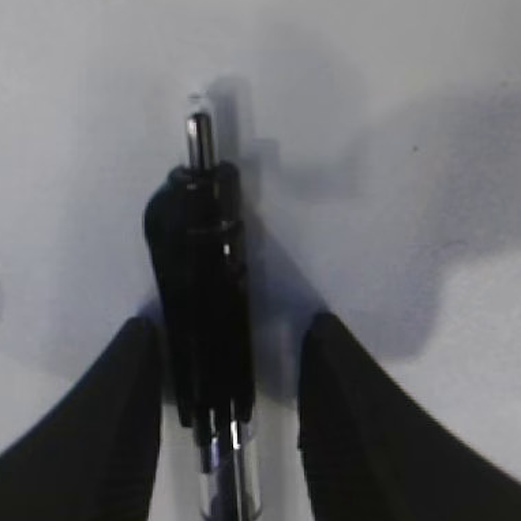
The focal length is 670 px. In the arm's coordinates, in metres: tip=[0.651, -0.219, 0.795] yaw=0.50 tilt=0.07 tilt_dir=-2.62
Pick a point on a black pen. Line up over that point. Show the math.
Black pen: at (210, 345)
Spot straight below the gripper: (226, 335)
Offset right in the image ~ -0.002 m
Offset up in the image ~ 0.006 m
Image right, in the arm's axes = (cos(yaw), sin(yaw)) = (cos(0.50), sin(0.50)) = (0.878, 0.479)
Image up, in the arm's axes = (-sin(yaw), cos(yaw)) = (-0.479, 0.878)
Move = offset right * image right + offset up * image up = -0.002 * (0.878, 0.479) + 0.006 * (-0.479, 0.878) = (-0.005, 0.004) m
Target = tip + move = (0.651, -0.219) + (-0.005, 0.004) = (0.646, -0.215) m
Distance to move = sqrt((-0.005)**2 + 0.004**2) = 0.006 m
Lined up before moving (within 0.02 m)? 0.006 < 0.02, so yes
